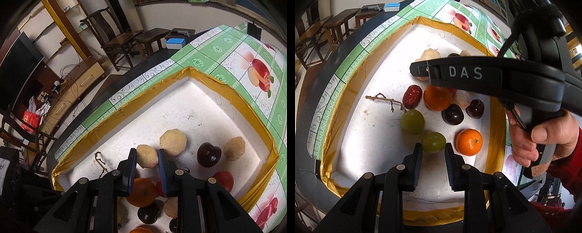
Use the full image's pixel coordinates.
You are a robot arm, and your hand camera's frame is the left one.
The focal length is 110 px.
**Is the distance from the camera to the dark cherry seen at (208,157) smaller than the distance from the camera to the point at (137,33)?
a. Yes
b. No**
a. Yes

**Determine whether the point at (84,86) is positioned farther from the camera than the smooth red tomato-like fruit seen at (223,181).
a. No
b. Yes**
b. Yes

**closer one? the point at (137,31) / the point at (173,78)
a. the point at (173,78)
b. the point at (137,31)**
a. the point at (173,78)

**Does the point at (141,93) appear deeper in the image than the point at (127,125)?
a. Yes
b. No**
b. No

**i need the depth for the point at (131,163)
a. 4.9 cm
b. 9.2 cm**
b. 9.2 cm

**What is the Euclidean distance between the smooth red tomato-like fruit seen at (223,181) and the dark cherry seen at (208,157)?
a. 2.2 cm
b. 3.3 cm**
b. 3.3 cm

